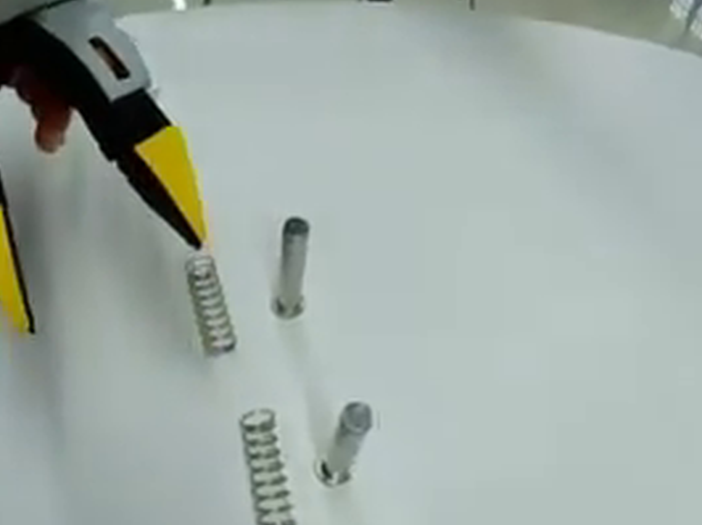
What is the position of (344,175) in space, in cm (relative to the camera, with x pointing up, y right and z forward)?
(5.6, -0.3, 35.4)

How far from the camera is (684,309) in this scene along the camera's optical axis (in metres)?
0.34

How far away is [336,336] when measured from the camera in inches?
10.83

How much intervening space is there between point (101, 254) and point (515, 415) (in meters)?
0.23

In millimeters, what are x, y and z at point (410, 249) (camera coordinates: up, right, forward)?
(8, 34, 322)

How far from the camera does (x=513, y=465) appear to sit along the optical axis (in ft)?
0.81

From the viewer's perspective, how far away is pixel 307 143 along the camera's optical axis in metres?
0.37

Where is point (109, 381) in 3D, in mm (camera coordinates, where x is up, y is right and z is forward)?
(-53, -112, 238)

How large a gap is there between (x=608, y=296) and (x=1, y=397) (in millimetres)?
349

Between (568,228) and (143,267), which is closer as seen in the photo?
(143,267)

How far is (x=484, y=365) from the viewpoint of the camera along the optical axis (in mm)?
280

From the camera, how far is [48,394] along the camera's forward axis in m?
0.23

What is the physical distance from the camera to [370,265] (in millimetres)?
309

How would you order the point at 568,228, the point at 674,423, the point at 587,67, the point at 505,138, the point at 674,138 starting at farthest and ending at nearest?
the point at 587,67
the point at 674,138
the point at 505,138
the point at 568,228
the point at 674,423

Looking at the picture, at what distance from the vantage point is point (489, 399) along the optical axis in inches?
10.52

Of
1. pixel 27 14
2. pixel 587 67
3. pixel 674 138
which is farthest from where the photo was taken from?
pixel 587 67

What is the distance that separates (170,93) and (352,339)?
24.1 cm

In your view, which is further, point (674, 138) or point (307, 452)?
point (674, 138)

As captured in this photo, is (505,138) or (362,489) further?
(505,138)

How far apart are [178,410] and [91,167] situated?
0.18 metres

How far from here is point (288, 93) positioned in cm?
40.6

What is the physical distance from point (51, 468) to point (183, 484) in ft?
0.20

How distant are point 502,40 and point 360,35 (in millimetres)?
156
